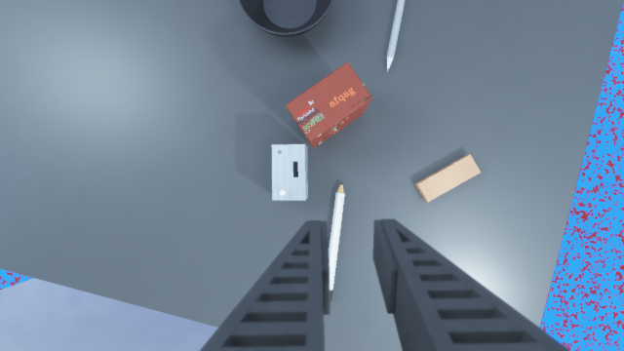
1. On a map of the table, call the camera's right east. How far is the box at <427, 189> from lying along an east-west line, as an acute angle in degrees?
30
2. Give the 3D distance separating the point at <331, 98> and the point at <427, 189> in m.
0.173
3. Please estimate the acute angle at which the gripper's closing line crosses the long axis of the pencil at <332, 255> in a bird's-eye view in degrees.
82
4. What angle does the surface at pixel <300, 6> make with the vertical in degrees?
90
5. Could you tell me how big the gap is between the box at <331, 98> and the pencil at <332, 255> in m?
0.054
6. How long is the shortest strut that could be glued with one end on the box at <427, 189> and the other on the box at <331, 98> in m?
0.108
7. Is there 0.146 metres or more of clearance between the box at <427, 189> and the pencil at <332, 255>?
Nope.
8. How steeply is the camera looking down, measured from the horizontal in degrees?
88
